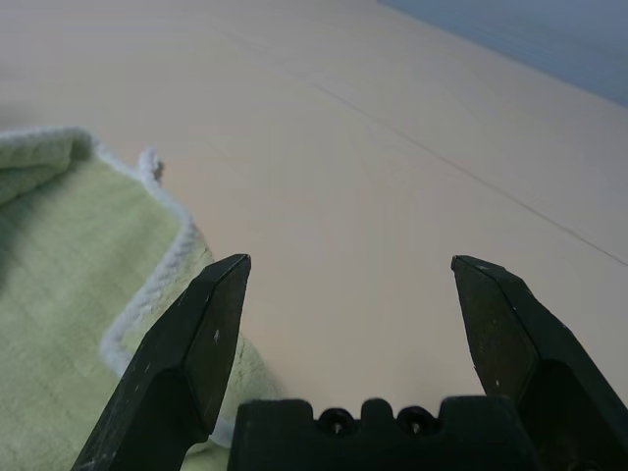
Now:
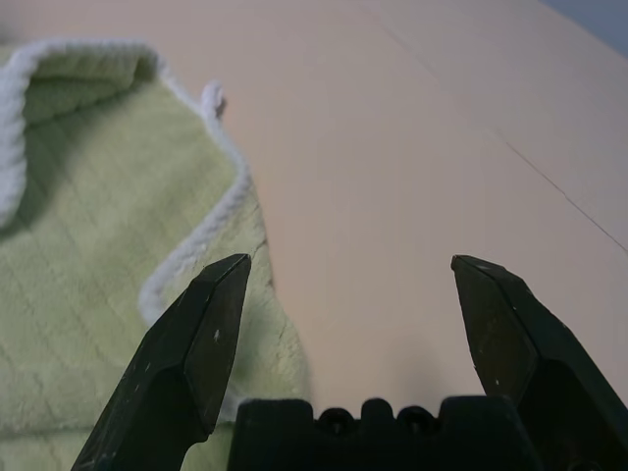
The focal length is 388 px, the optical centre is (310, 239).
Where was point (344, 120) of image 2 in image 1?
[276, 159]
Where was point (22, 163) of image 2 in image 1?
out of view
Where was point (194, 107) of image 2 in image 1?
[133, 174]
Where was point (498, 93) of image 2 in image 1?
[414, 110]
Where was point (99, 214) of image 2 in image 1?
[54, 287]
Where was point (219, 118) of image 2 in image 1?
[158, 180]
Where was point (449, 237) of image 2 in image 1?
[391, 242]
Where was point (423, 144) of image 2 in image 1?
[352, 166]
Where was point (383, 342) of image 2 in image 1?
[344, 347]
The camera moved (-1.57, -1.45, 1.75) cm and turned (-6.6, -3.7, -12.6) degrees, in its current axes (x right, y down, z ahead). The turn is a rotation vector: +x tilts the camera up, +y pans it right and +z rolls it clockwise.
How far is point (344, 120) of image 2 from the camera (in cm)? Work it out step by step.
In image 1: (276, 159)
Lens distortion: small
Corrected for the turn = (276, 159) rotated by (6.6, 3.7, 12.6) degrees = (324, 109)
Shift in x = 324 - 344 = -20 px
Pixels from centre = 324 - 310 = 14 px
Depth = (focal length * move right - pixels from centre * move ahead) / shift = (388 * (-1.57) - 14 * 1.75) / (-20) = (-609.16 - 24.5) / (-20) = -633.66 / (-20) = 31.7 cm
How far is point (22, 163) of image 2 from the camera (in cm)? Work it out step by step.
In image 1: out of view, so can't triangulate
Depth by eye ~ 17.4 cm
